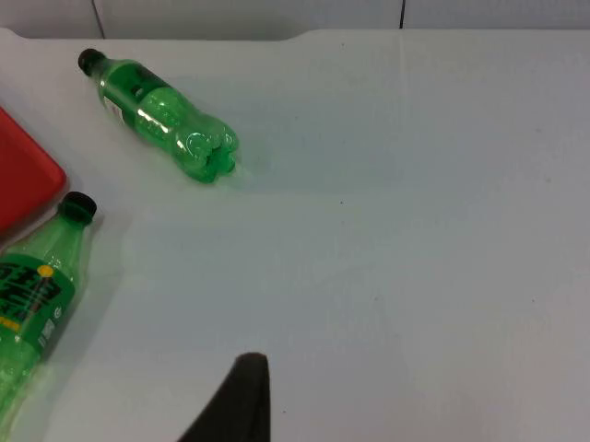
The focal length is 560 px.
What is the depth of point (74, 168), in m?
0.573
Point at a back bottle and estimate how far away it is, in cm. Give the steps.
Location: (158, 114)
Opposite edges: (140, 135), (174, 88)
Apparent size = √((174 - 140)² + (135 - 88)²) = 58 px
True size ≈ 5.8 cm
Distance = focal length × true size / apparent size = 560 × 5.8 / 58 = 56.0 cm
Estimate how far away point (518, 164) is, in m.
0.559
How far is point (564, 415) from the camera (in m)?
0.395
